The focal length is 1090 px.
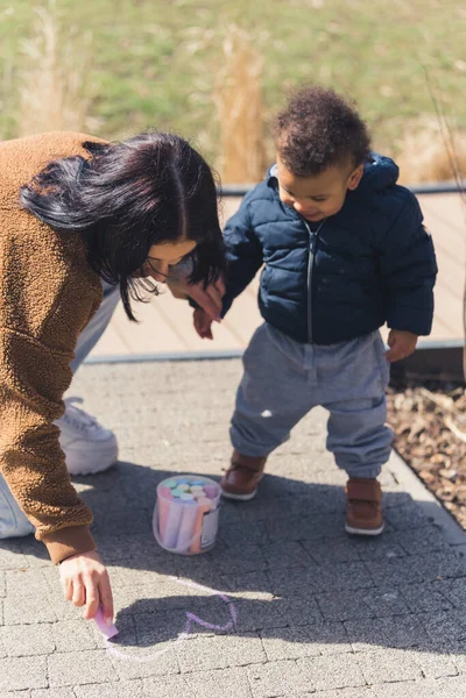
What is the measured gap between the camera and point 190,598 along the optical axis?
2.75 meters

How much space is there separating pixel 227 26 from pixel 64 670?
551 centimetres

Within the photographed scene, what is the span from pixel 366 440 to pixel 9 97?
16.3 feet

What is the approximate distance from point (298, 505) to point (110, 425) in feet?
2.39

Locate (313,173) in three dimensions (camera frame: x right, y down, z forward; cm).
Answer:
(20, -43, 266)

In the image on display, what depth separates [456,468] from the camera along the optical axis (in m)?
3.51

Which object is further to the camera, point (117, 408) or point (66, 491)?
point (117, 408)

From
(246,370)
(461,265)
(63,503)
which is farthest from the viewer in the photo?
(461,265)

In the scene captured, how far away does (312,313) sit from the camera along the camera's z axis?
291 cm

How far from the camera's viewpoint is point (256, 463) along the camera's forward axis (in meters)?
3.21

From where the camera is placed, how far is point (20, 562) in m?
2.85

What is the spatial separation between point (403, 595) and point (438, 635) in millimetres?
177

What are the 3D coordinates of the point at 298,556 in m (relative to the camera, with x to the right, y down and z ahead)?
(0.18, 0.56, 2.96)

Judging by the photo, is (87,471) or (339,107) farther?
(87,471)

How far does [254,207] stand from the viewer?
9.70 feet

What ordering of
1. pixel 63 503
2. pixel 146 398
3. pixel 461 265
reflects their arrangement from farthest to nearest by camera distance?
pixel 461 265 > pixel 146 398 > pixel 63 503

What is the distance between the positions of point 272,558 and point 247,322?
5.06 ft

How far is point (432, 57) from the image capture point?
820 cm

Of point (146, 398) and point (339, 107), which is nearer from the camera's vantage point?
point (339, 107)

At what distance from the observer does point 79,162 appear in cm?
249

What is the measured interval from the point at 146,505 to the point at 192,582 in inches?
15.3

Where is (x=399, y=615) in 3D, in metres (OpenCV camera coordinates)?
(0.42, 0.67, 2.72)

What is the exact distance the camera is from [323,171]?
266 cm
